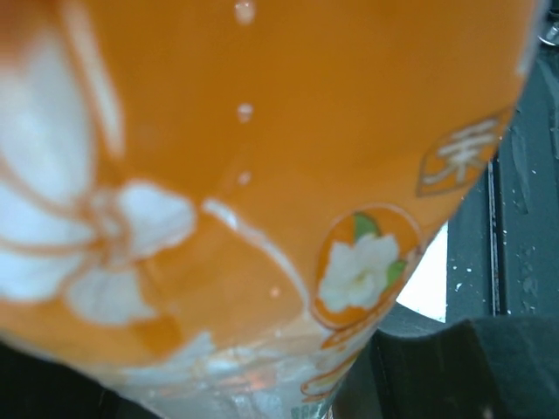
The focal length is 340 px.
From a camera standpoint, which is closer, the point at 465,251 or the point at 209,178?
the point at 209,178

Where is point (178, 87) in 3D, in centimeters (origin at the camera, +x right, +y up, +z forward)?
(-1.3, 1.6, 4.2)

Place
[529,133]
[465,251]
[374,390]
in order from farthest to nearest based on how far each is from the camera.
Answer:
[529,133], [465,251], [374,390]

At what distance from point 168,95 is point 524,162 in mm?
302

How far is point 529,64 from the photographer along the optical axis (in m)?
0.297

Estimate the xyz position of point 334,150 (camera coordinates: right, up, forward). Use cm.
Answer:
(0.7, 0.9, 4.8)

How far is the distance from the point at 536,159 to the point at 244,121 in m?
0.301

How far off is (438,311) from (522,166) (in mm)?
137

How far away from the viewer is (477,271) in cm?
24.1

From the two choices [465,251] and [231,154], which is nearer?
[231,154]

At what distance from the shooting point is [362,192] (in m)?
0.050

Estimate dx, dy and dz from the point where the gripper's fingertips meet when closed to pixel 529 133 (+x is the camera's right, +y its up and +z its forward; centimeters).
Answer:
(20.6, 8.3, 12.4)

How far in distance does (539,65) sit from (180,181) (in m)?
0.367

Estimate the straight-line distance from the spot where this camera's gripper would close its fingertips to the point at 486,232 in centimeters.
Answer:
18.8

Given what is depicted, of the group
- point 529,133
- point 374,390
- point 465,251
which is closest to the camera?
point 374,390

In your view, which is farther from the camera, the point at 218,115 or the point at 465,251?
the point at 465,251

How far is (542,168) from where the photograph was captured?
261mm

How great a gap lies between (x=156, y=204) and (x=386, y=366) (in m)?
0.034

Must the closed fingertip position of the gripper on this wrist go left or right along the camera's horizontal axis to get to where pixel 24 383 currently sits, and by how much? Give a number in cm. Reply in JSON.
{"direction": "left", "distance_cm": 1.7}

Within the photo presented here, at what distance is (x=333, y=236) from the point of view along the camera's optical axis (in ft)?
0.163

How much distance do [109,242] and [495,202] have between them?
28.2 cm

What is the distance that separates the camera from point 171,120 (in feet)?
0.143

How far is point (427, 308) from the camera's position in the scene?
0.228 metres

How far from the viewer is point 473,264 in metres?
0.243

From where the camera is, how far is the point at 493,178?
0.872 ft

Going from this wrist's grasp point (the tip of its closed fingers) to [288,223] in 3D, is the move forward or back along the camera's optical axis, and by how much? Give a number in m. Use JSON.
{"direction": "back", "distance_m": 0.100}

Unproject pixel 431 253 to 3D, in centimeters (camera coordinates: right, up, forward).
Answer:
(10.6, -2.8, 24.1)
